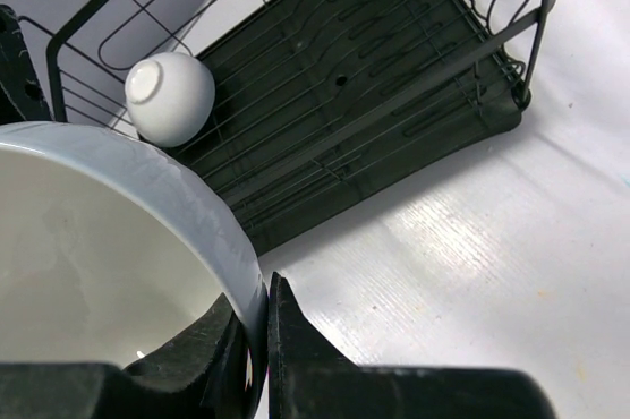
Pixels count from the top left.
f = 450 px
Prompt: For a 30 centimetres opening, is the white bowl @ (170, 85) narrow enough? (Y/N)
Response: Y

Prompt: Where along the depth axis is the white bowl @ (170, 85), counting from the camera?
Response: 51.4 centimetres

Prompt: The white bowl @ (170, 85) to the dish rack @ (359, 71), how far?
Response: 21.7 centimetres

